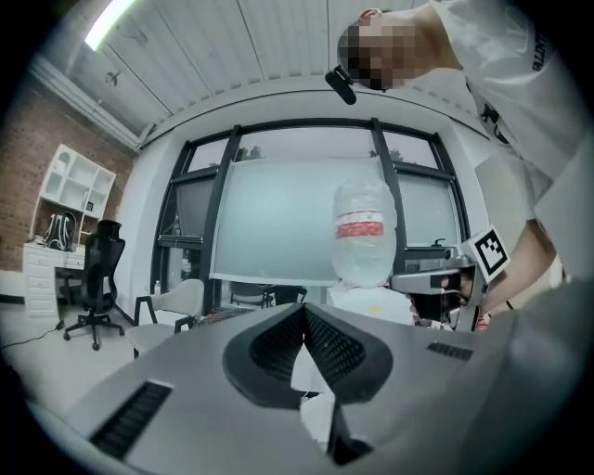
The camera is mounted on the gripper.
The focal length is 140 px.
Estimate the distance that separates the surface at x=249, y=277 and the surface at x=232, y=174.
About 1.11 m.
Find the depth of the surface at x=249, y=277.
About 1.16 m.
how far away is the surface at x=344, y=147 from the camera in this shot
About 1.33 m.
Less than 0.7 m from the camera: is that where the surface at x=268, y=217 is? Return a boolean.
False
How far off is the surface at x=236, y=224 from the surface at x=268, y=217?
About 0.33 m.
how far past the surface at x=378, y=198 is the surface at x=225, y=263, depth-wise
About 0.71 m.
